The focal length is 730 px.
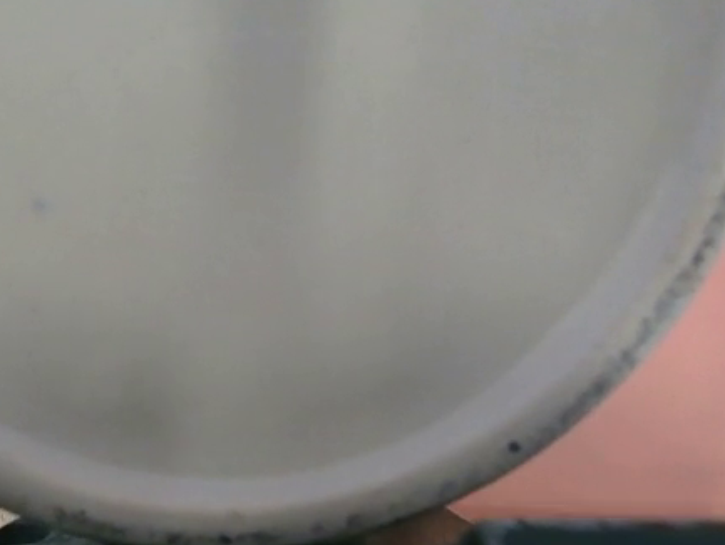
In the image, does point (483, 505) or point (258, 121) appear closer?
point (258, 121)

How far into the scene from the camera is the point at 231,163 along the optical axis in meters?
0.08

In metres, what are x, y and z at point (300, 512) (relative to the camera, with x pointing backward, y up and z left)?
(-0.073, -0.025, 0.006)

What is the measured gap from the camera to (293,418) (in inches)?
3.06

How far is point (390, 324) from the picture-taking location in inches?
3.13

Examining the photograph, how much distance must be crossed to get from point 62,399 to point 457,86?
0.06 m

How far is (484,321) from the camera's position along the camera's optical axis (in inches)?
3.15

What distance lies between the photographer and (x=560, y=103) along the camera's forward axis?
0.08 meters

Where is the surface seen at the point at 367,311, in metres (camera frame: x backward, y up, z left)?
(-0.079, -0.004, 0.000)

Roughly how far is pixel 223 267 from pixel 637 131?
46 millimetres

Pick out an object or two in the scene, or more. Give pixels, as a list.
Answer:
- mug [203, 153]

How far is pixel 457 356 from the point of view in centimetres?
7.9

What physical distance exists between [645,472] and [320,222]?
0.507 feet

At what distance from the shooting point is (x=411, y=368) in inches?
3.11

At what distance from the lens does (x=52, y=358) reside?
0.07m

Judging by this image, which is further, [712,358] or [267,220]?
[712,358]

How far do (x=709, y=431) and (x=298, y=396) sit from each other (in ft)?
0.52
